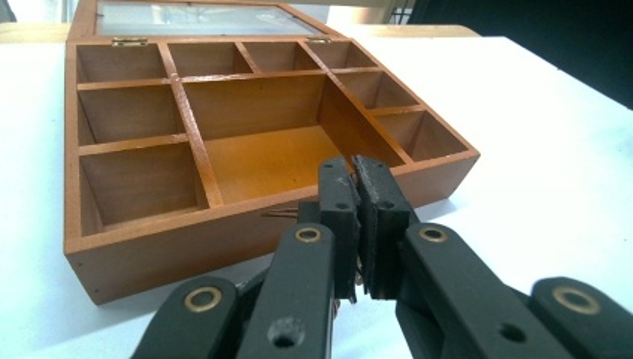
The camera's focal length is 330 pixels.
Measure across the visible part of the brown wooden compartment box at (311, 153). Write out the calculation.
Real size ≈ 26.2 cm
Edges: (66, 151), (478, 156)
Size in the image = √((478 - 66)² + (156 - 151)²) = 412 px
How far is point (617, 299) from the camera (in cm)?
23.1
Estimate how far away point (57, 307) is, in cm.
16.3
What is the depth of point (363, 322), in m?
0.186
